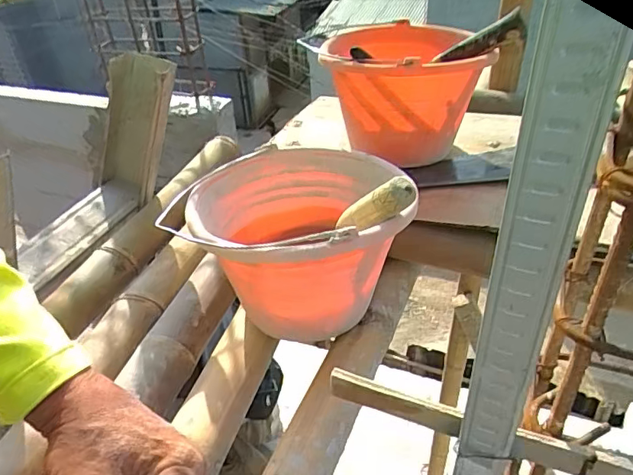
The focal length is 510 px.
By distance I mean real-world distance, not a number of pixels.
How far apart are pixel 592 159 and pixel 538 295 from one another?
0.267ft

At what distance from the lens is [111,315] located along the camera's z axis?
64.4 centimetres

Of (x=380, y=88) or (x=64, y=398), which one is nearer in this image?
(x=64, y=398)

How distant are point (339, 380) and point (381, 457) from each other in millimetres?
2069

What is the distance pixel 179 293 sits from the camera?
0.66 m

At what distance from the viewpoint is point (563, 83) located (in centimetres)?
20.6

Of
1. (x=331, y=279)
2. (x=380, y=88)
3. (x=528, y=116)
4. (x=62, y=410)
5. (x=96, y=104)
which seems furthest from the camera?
(x=96, y=104)

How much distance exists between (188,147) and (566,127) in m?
1.61

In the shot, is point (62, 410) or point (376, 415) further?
point (376, 415)

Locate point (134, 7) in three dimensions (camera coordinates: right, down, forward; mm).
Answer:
(-585, -741, 1626)

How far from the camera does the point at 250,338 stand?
0.60 m

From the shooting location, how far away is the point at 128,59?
0.73m

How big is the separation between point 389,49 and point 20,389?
2.266 feet

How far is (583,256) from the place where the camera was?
0.35 meters

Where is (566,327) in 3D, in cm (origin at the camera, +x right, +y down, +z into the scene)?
(15.7, 5.6, 31.7)

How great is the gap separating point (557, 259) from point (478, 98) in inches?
31.10

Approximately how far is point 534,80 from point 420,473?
2.32 meters

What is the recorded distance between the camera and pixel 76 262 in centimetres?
71.7

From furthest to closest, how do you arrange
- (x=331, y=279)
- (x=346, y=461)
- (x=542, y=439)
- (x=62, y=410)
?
1. (x=346, y=461)
2. (x=331, y=279)
3. (x=542, y=439)
4. (x=62, y=410)

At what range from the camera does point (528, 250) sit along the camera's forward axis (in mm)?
256

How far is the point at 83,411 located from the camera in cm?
27.2

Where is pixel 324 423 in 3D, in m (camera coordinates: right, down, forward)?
(0.008, 0.186, 0.506)

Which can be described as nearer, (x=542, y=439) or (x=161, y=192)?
(x=542, y=439)
